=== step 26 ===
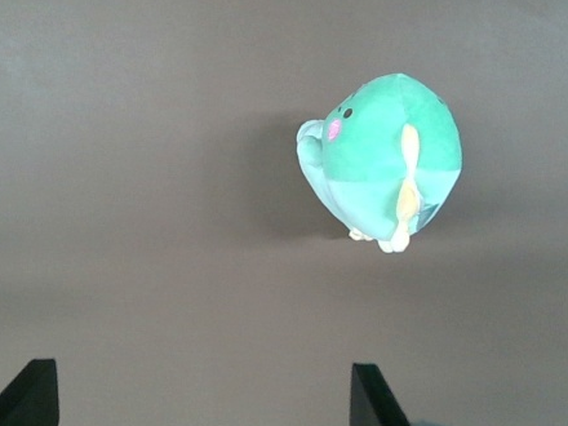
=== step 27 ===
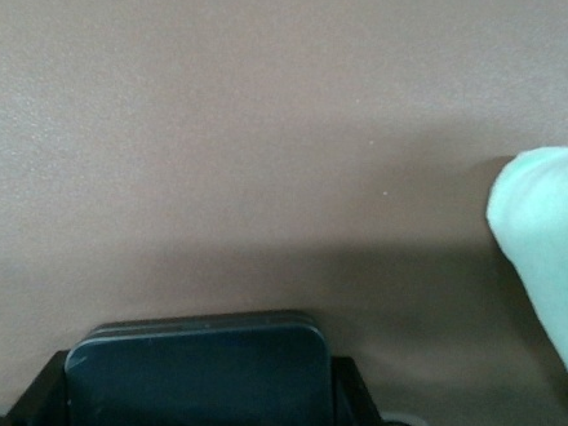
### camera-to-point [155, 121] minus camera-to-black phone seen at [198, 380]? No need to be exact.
It's 2 cm deeper.

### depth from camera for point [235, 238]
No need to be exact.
Around 15 cm.

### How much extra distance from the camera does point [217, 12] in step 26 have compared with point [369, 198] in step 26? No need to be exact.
By about 13 cm.

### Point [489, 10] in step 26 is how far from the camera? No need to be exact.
51 cm.

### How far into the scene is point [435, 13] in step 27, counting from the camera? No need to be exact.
16 cm, roughly.

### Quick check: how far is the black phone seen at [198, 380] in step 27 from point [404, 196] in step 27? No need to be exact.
About 8 cm apart.

